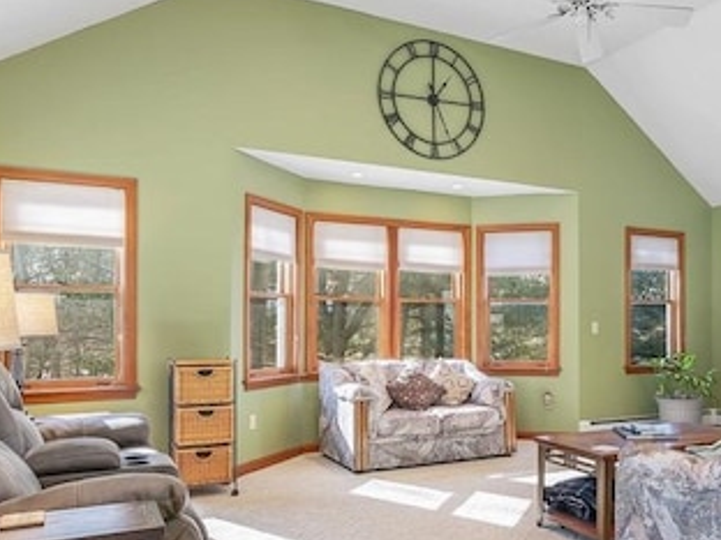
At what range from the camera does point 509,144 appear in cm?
667

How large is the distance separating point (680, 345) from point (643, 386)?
704 mm

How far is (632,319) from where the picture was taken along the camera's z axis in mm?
7054

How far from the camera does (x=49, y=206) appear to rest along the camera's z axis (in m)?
5.37

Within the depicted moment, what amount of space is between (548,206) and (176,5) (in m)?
3.75

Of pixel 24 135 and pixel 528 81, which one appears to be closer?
pixel 24 135

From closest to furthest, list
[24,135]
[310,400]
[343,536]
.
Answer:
[343,536]
[24,135]
[310,400]

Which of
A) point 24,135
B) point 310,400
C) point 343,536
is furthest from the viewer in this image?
point 310,400

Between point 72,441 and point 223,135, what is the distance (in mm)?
2900

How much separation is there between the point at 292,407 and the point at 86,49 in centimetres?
319

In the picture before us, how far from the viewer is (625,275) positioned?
700 cm

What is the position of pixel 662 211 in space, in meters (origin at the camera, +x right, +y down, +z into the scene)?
(3.34, -0.66, 7.26)

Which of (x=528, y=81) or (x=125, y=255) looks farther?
(x=528, y=81)

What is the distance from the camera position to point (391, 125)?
6.29 metres

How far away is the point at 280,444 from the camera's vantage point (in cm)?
616

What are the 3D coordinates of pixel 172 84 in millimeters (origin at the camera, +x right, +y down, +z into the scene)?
(-1344, -1371, 5657)

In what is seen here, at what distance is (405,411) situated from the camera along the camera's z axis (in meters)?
5.83

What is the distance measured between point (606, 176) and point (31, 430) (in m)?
5.60

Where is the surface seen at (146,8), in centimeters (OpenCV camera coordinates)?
(-150, -191, 564)

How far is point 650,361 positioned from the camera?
23.1 ft

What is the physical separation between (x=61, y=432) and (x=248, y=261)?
7.30 ft

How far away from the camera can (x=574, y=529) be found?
12.0 feet

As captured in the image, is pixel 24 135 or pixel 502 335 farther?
pixel 502 335
